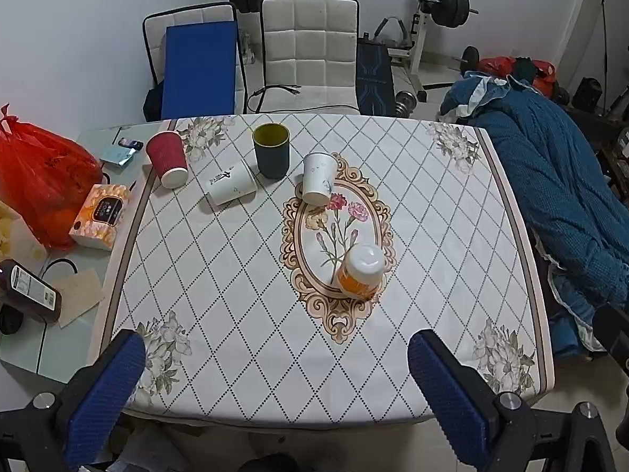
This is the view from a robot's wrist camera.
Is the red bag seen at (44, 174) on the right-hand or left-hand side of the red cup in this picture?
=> left
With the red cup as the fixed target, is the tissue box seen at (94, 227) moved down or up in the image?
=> up
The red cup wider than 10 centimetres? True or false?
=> false
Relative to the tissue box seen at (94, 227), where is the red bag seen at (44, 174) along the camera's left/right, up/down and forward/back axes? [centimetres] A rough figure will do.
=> left: 12 centimetres / up: 11 centimetres / back: 3 centimetres
